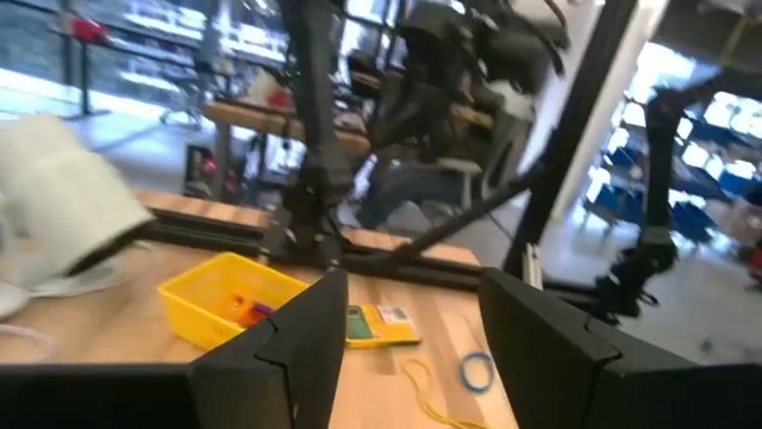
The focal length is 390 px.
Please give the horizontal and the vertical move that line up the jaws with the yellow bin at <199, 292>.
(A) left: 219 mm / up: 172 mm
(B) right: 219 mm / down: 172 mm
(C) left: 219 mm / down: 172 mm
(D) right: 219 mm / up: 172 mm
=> C
